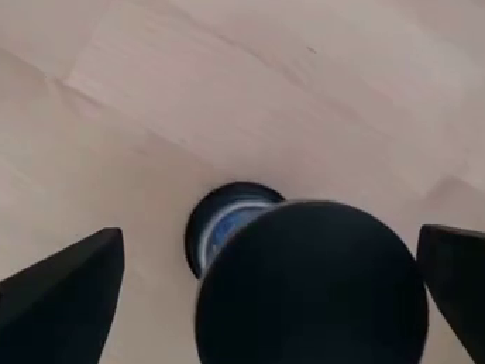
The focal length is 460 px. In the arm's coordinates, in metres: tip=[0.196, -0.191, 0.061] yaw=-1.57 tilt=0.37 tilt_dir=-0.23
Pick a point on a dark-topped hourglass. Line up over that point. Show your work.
Dark-topped hourglass: pixel (309, 306)
Spot straight below the gripper: (277, 249)
Offset right in the picture ≈ 0.002 m
Offset up in the picture ≈ -0.007 m
Picture right, in the arm's axes = (cos(yaw), sin(yaw)) = (cos(-1.57), sin(-1.57)) = (0.001, -1.000)
Picture up, in the arm's axes = (-sin(yaw), cos(yaw)) = (1.000, 0.001)
Move = offset right × picture right + offset up × picture up = 0.002 × (0.001, -1.000) + (-0.007) × (1.000, 0.001) = (-0.007, -0.002) m
Target = tip + move = (0.196, -0.191) + (-0.007, -0.002) = (0.189, -0.193) m
Length of the move = √((-0.007)² + (-0.002)²) = 0.007 m
Lined up already (within 0.02 m)? 0.007 < 0.02, so yes
